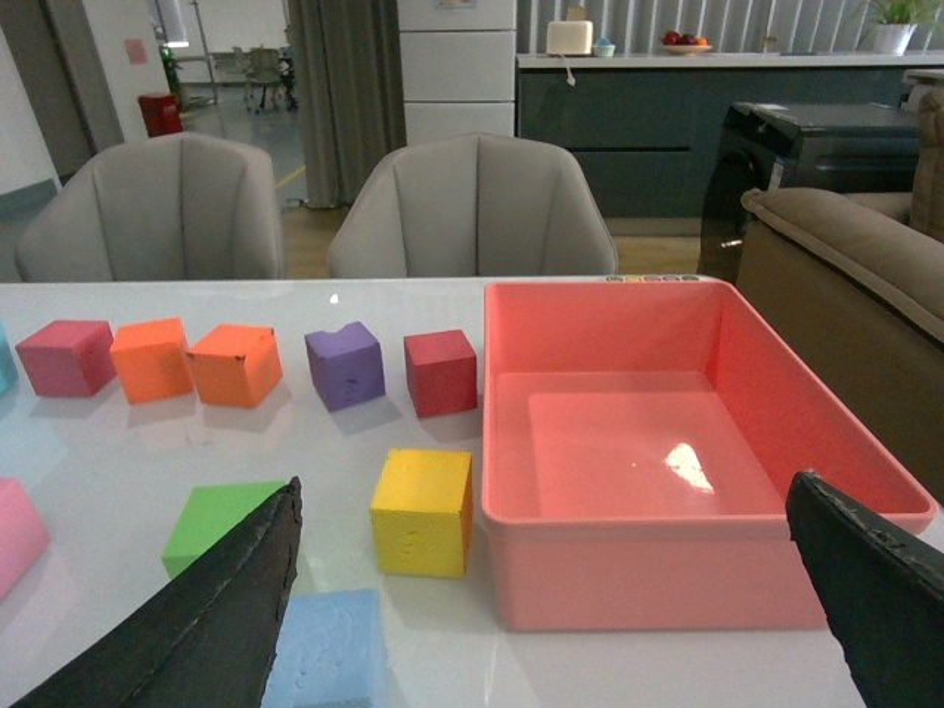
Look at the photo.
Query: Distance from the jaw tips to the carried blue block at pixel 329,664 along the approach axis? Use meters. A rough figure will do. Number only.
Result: 0.10
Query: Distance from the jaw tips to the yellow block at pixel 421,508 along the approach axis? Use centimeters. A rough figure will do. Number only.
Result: 20
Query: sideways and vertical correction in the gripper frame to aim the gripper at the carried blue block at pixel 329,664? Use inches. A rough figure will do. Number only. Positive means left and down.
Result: (+3, +8)
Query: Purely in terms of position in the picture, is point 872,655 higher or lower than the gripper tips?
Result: lower
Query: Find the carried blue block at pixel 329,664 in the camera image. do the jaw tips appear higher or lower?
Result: higher
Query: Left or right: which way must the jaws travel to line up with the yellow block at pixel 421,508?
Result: left
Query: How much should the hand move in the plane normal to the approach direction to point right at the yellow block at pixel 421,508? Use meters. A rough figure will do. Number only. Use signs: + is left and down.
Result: (+0.04, +0.20)
